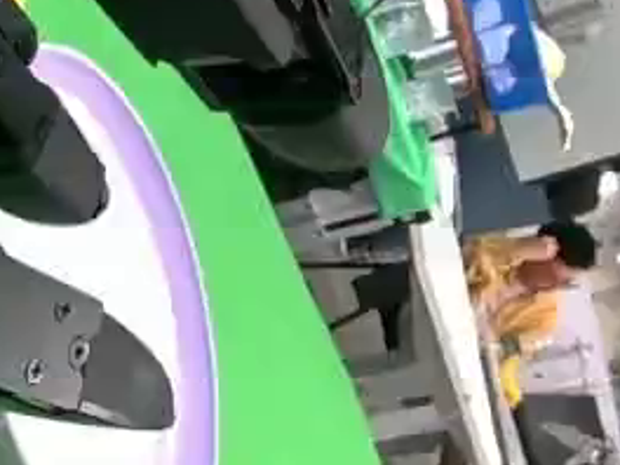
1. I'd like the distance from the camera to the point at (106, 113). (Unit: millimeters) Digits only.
386
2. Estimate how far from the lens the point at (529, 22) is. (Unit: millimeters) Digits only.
1122
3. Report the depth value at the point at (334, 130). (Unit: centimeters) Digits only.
15.2
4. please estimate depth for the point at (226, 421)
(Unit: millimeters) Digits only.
496
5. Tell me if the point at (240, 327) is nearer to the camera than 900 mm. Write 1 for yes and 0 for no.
1
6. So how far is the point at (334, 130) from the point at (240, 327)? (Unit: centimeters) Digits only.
42.0
